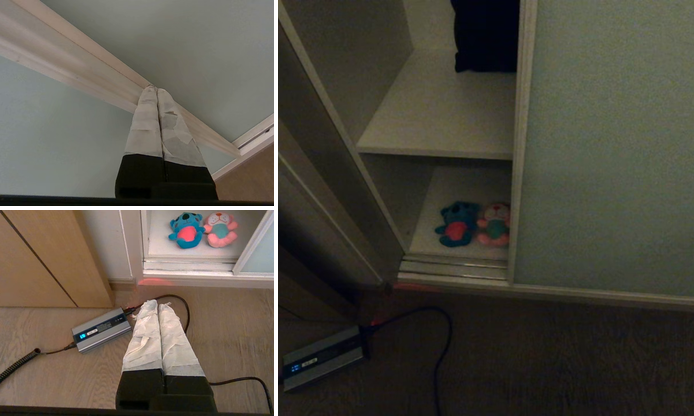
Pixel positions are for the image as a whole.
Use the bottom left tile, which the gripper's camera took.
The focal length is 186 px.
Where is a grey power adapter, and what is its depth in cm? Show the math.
Position in the image: (101, 328)
Edge pixels: (74, 342), (126, 318)
Size in pixels = √((126 - 74)² + (342 - 318)²) = 57 px
Physical size ≈ 22.6 cm
Distance from the camera = focal length · physical size / size in pixels = 186 · 22.6 / 57 = 73.7 cm
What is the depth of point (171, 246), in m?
0.861
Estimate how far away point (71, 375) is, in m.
0.739
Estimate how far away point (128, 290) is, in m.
0.878
